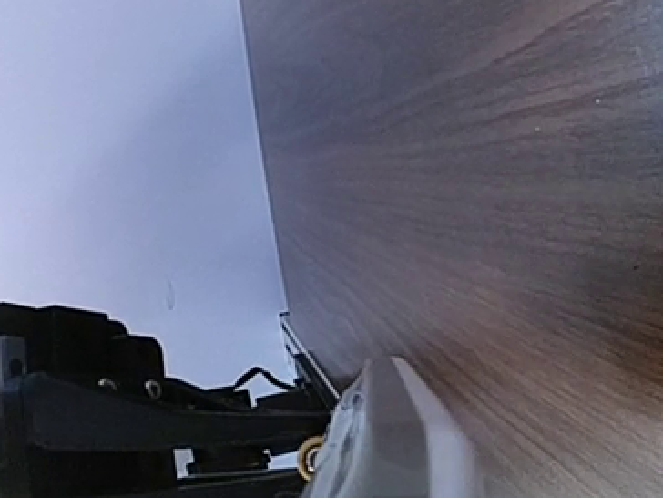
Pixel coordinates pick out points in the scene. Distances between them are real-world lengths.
distance the spot at 119,393 to the spot at 414,352: 19.6 cm
the spot at 645,453 observed depth: 14.9 cm
the spot at 17,307 depth from viewpoint: 17.3 cm
far object the spot at 414,352 vs the spot at 501,435: the spot at 414,352
the spot at 330,174 depth estimate: 41.5 cm
